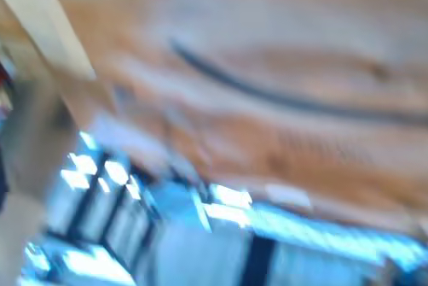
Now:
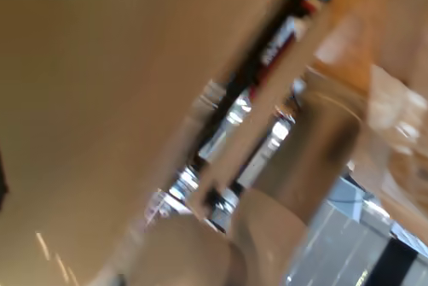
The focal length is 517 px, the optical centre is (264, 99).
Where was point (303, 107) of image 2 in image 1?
[19, 89]
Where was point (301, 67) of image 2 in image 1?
out of view
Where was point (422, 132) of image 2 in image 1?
[80, 36]
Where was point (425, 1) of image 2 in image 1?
out of view
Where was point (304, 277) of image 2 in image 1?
out of view
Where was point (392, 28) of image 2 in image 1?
out of view
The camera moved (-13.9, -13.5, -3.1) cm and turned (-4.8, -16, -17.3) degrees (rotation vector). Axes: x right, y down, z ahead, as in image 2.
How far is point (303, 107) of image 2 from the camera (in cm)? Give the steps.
Same point in image 1: (19, 89)
Lens distortion: small
With the camera's turn undone = (19, 89) rotated by (4.8, 16, 17.3) degrees = (194, 2)
Shift in x = 194 − 303 = -109 px
Pixels from centre = 194 − 264 = -70 px
Depth = (focal length × move right − pixels from centre × move ahead) / shift = (517 × (-13.9) − (-70) × (-3.1)) / (-109) = (-7186.3 − 217) / (-109) = -7403.3 / (-109) = 67.9 cm
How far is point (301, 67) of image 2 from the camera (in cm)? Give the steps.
Same point in image 1: out of view, so can't triangulate
Estimated depth ≈ 52.0 cm
